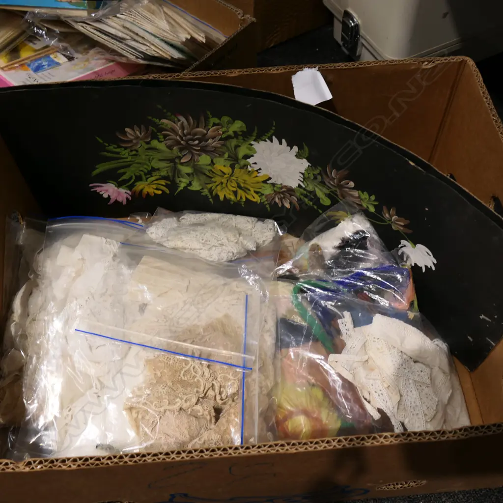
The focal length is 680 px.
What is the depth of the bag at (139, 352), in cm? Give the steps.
Endpoints: (4, 334), (275, 334)
True size ≈ 26.2 cm
Apparent size = 275 − 4 = 271 px
Depth = focal length × true size / apparent size = 680 × 26.2 / 271 = 65.7 cm
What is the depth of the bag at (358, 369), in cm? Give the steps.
Endpoints: (271, 401), (464, 401)
True size ≈ 19.2 cm
Apparent size = 464 − 271 = 193 px
Depth = focal length × true size / apparent size = 680 × 19.2 / 193 = 67.6 cm
